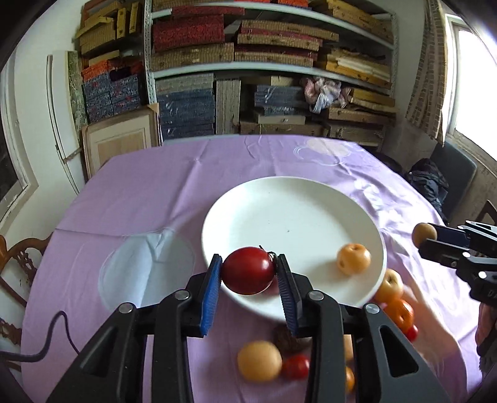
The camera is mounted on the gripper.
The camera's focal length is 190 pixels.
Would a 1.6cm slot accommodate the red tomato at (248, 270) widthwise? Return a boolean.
false
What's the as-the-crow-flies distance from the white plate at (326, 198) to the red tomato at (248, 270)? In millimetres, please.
263mm
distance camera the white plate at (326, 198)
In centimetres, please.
32.2cm
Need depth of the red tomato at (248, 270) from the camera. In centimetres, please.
10.5cm
